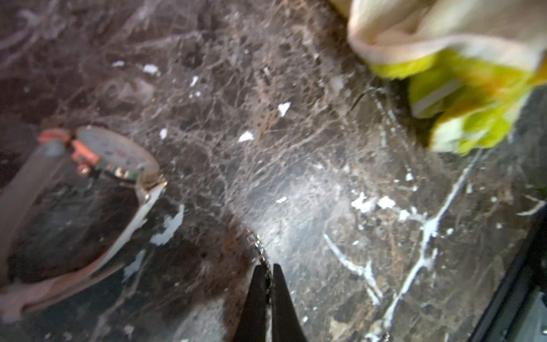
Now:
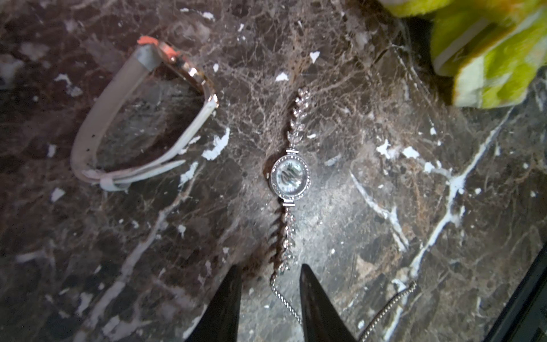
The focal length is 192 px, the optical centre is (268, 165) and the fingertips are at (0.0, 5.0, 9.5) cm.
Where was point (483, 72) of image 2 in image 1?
[460, 126]
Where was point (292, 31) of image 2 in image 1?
[257, 81]
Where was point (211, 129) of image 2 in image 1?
[161, 209]
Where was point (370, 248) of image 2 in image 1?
[344, 308]
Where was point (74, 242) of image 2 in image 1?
out of view
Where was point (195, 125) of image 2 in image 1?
[132, 227]
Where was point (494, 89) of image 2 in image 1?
[470, 142]
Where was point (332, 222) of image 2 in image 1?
[304, 289]
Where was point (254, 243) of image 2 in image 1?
[217, 328]
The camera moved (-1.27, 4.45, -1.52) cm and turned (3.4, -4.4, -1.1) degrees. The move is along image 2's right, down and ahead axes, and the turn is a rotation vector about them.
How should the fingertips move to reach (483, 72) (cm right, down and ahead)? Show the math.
Same point in image 1: (460, 126)
Lens distortion: small
Without the rotation = (460, 126) rotated by (-3.4, 4.4, 1.1) degrees = (490, 139)
Shift in y = 139 − 72 = 67 px
Pixels from centre = 139 − 165 = -26 px
Depth = (focal length × move down − pixels from centre × move ahead) ÷ shift = (192 × 4.45 − (-26) × (-1.52)) ÷ 67 = (854.4 − 39.52) ÷ 67 = 814.88 ÷ 67 = 12.2 cm
Right of the camera ≈ 13.7 cm
Down from the camera ≈ -5.5 cm
Offset = (right, down, depth) − fingertips = (13.7, -5.5, 12.2) − (0.0, 5.0, 9.5) = (13.7, -10.5, 2.7) cm
Is that point where the fingertips would close? no
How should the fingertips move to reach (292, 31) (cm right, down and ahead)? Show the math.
Same point in image 1: (257, 81)
Lens distortion: small
Without the rotation = (257, 81) rotated by (-3.4, 4.4, 1.1) degrees = (273, 94)
Shift in y = 94 − 31 = 63 px
Pixels from centre = 94 − 165 = -71 px
Depth = (focal length × move down − pixels from centre × move ahead) ÷ shift = (192 × 4.45 − (-71) × (-1.52)) ÷ 63 = (854.4 − 107.92) ÷ 63 = 746.48 ÷ 63 = 11.8 cm
Right of the camera ≈ 1.4 cm
Down from the camera ≈ -7.7 cm
Offset = (right, down, depth) − fingertips = (1.4, -7.7, 11.8) − (0.0, 5.0, 9.5) = (1.4, -12.7, 2.3) cm
Is that point where the fingertips would close? no
